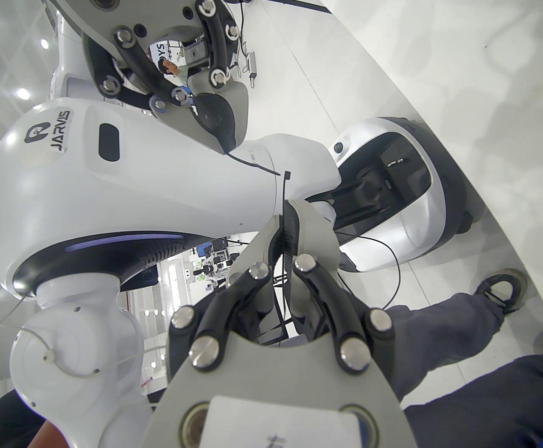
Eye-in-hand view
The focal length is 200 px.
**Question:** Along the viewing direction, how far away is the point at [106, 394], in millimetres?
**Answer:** Around 189 millimetres.

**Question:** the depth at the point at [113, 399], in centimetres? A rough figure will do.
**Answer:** Estimated at 19 centimetres.

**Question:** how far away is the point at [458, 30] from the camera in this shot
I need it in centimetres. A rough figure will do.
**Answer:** Somewhere near 21 centimetres.

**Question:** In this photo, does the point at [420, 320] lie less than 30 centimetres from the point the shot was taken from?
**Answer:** no

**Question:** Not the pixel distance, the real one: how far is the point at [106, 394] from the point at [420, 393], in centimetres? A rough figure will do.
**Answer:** About 133 centimetres apart.

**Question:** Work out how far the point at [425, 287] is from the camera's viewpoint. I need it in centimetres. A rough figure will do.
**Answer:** That's 89 centimetres.

